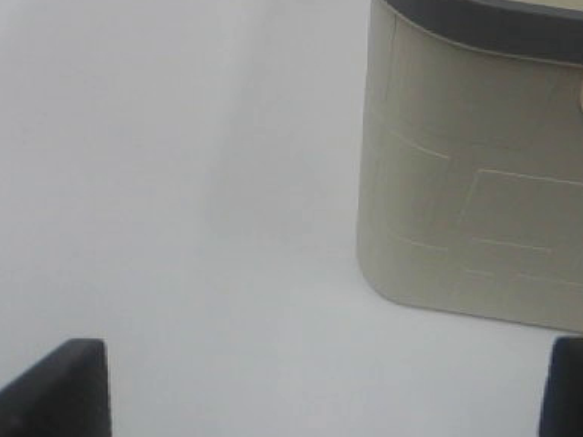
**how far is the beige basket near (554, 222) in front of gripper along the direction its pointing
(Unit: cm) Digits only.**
19.5

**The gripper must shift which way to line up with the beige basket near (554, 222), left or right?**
right

